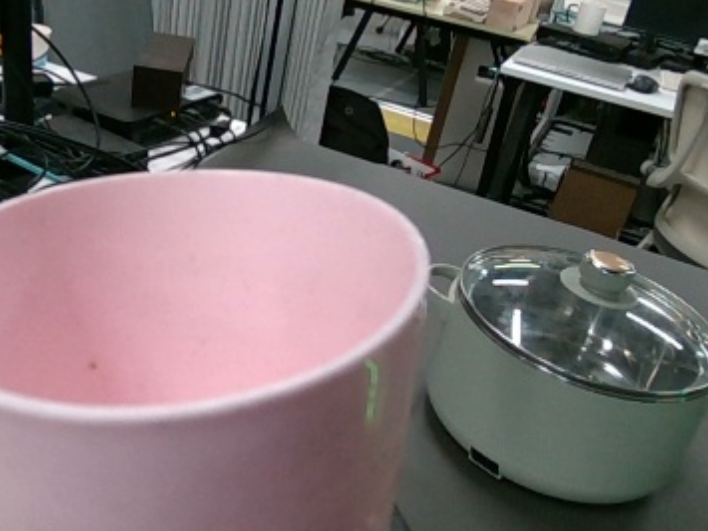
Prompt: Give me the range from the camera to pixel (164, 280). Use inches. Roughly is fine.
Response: 5in

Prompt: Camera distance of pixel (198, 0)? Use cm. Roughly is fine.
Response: 253cm

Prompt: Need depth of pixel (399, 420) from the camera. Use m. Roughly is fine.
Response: 0.10m

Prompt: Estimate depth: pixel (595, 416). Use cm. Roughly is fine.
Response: 65cm

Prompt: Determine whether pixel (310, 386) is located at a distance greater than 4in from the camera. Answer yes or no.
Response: no

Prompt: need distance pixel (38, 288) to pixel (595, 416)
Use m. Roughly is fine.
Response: 0.60m

